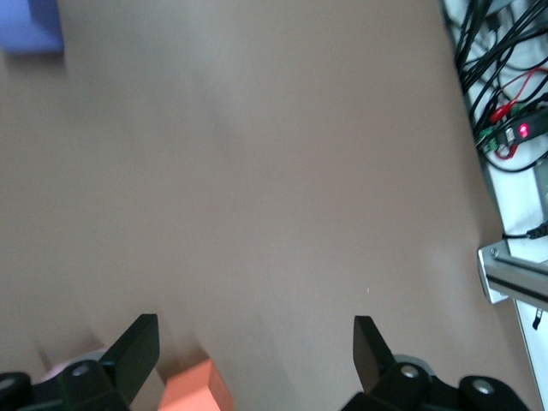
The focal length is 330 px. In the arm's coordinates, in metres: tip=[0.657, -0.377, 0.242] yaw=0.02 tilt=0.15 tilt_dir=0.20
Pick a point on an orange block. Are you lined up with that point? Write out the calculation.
Orange block: at (199, 389)
Going straight down, the gripper lands at: (239, 248)
Gap right in the image: about -0.050 m
Gap up in the image: about -0.141 m
Image right, in the arm's axes = (cos(yaw), sin(yaw)) = (cos(0.02), sin(0.02)) = (1.000, 0.020)
Image up, in the arm's axes = (-sin(yaw), cos(yaw)) = (-0.020, 1.000)
Move = gap right * image right + gap up * image up = -0.050 * (1.000, 0.020) + (-0.141) * (-0.020, 1.000) = (-0.047, -0.142) m
Target = tip + move = (0.657, -0.377) + (-0.047, -0.142) = (0.610, -0.519) m
Length of the move = sqrt((-0.047)^2 + (-0.142)^2) = 0.150 m
Lined up (within 0.02 m)? 0.150 >= 0.02, so no
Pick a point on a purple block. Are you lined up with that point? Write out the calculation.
Purple block: at (29, 21)
Going straight down, the gripper lands at: (239, 248)
Gap right in the image: about -0.192 m
Gap up in the image: about 0.233 m
Image right, in the arm's axes = (cos(yaw), sin(yaw)) = (cos(0.02), sin(0.02)) = (1.000, 0.020)
Image up, in the arm's axes = (-sin(yaw), cos(yaw)) = (-0.020, 1.000)
Move = gap right * image right + gap up * image up = -0.192 * (1.000, 0.020) + 0.233 * (-0.020, 1.000) = (-0.197, 0.229) m
Target = tip + move = (0.657, -0.377) + (-0.197, 0.229) = (0.460, -0.148) m
Length of the move = sqrt((-0.197)^2 + 0.229^2) = 0.302 m
Lined up (within 0.02 m)? 0.302 >= 0.02, so no
